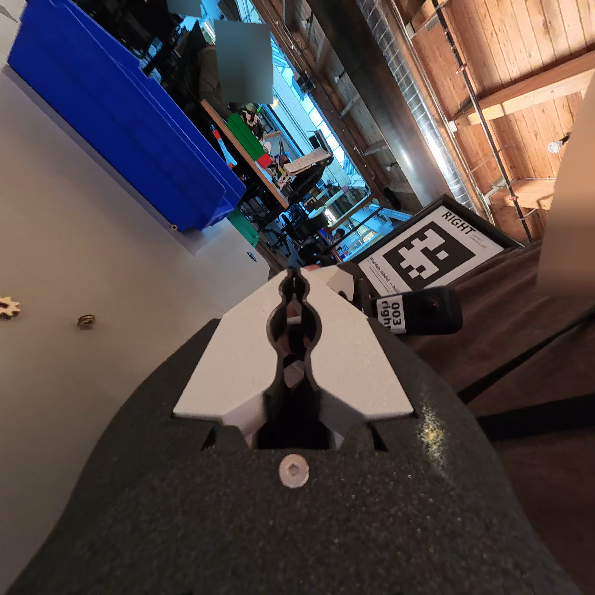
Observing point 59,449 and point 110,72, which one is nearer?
point 59,449

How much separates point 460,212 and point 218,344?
720 mm

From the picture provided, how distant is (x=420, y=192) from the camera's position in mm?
4125

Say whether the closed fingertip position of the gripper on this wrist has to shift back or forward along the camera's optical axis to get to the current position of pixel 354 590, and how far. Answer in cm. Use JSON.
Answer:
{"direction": "back", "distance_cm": 11.6}

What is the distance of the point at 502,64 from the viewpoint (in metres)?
2.716

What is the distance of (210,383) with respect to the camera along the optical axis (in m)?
0.071

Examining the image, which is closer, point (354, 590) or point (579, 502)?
point (354, 590)

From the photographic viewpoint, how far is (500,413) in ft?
0.679

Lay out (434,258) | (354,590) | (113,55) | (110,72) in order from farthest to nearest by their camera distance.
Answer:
(434,258) > (113,55) > (110,72) > (354,590)

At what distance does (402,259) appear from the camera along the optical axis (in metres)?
0.648

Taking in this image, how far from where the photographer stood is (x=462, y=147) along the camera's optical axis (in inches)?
142.19

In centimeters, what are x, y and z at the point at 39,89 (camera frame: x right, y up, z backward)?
(-32.3, 26.0, -31.2)

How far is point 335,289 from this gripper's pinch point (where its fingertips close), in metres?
0.043

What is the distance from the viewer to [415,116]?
3.241 meters

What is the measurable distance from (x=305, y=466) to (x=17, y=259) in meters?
0.237

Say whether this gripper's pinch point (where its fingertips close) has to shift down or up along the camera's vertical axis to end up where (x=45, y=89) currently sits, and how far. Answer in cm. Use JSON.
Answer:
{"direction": "up", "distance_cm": 24.6}

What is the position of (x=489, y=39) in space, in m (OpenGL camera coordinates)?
(2.028, 2.733, -2.642)

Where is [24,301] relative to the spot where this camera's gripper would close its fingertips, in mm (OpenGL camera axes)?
(-174, -17, -6)

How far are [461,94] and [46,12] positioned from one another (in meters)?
4.531

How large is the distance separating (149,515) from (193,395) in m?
0.027

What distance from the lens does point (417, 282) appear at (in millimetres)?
599

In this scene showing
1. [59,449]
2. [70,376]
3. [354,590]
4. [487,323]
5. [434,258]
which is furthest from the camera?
[434,258]

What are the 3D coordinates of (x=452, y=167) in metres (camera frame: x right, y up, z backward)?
(2.088, 1.758, -3.368)

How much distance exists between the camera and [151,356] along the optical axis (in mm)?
210

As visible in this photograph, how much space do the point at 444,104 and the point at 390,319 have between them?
459.8 cm

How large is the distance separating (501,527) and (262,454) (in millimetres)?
46

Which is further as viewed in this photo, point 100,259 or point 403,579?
point 100,259
